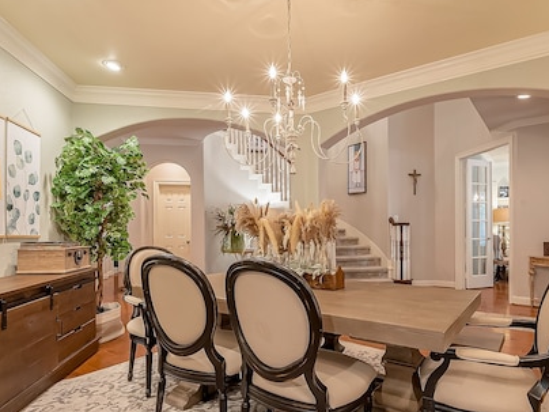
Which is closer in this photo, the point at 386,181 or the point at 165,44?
the point at 165,44

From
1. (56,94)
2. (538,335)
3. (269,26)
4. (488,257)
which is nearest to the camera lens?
(538,335)

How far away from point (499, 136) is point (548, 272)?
6.58 feet

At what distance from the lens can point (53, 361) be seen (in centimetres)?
293

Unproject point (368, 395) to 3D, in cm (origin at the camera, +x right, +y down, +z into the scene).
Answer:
(45, 89, 191)

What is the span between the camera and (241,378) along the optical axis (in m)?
2.05

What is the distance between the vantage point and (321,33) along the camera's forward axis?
315cm

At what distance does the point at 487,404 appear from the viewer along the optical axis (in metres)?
1.63

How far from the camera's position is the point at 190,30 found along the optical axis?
311cm

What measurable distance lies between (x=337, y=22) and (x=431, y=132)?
4887mm

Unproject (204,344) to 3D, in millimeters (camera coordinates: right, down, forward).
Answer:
(-346, 688, 2023)

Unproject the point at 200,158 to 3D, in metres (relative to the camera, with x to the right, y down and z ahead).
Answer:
(-1.42, -0.92, 7.77)

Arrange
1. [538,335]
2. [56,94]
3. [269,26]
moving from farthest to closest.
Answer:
1. [56,94]
2. [269,26]
3. [538,335]

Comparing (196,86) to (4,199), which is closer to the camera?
(4,199)

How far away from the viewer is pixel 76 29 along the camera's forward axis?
310cm

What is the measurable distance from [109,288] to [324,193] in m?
4.72

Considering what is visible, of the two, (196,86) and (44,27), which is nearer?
(44,27)

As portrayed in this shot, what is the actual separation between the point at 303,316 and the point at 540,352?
1.17 m

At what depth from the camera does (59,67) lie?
3.88 meters

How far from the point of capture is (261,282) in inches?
66.6

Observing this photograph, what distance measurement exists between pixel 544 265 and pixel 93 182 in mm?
5501

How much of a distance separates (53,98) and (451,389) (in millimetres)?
4173

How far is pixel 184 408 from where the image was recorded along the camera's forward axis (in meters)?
2.54
